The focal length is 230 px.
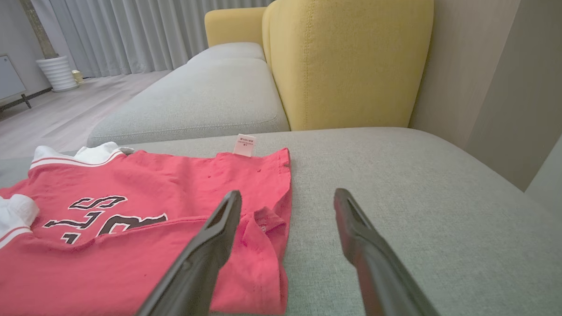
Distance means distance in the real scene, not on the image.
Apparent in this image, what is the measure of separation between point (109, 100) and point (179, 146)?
2403 mm

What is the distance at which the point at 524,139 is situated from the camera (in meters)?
0.476

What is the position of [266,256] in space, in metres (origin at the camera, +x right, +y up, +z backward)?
(-0.011, -0.077, -0.173)

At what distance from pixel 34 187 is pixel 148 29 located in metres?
3.811

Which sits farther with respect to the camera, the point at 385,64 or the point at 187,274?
the point at 385,64

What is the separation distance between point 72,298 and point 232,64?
4.061ft

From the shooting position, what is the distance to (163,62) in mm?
3502

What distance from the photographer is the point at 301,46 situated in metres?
0.523

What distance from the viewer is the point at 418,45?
51.2cm

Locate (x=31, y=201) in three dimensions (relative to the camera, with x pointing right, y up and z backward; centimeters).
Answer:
(-28.7, -4.9, -25.1)

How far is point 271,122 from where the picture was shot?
2.131 ft

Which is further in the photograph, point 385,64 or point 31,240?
point 385,64

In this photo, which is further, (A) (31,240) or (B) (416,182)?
(B) (416,182)

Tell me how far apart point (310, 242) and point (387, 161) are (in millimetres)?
198

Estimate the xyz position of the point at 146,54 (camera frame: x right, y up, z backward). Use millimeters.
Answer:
(-1945, 1496, -3434)

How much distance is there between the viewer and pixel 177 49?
11.282 ft

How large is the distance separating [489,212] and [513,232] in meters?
0.032

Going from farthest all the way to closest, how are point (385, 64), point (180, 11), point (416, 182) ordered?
point (180, 11) > point (385, 64) > point (416, 182)

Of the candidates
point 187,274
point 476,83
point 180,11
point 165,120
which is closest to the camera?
point 187,274

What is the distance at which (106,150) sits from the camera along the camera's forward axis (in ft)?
1.252

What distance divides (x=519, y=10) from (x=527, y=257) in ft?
1.289

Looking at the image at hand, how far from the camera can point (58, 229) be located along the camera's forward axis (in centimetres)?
23.5

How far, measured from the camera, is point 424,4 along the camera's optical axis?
479mm
